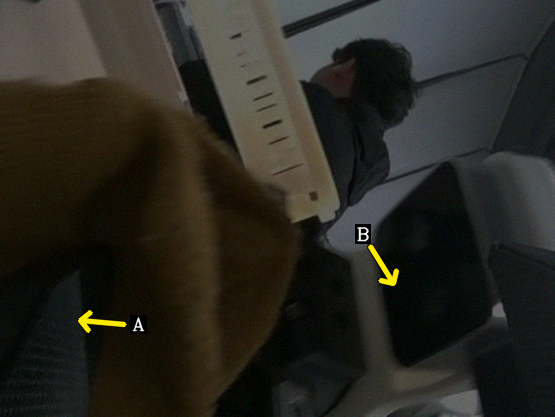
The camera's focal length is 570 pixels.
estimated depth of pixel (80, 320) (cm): 8.2
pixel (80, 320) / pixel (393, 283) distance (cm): 9.1
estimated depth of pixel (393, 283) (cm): 15.0
